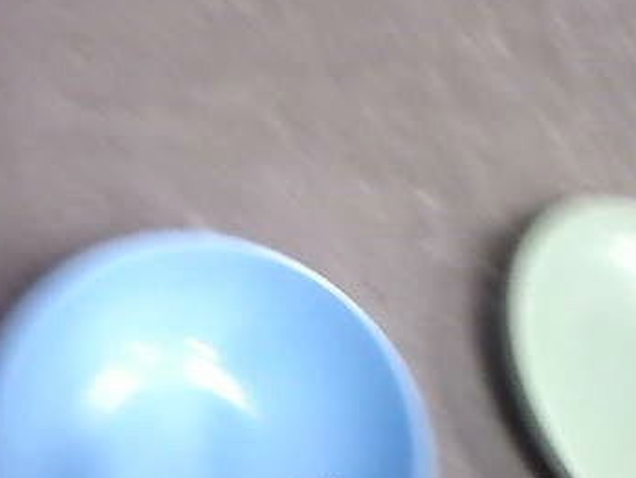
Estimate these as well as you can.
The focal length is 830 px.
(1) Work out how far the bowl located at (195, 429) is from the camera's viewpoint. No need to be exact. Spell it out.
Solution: Two hundred ninety millimetres.
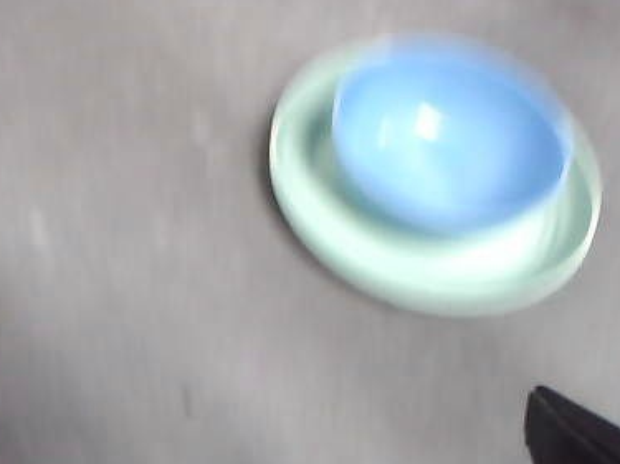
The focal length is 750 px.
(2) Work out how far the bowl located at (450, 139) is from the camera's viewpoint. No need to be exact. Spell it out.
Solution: Four hundred eighty-five millimetres.
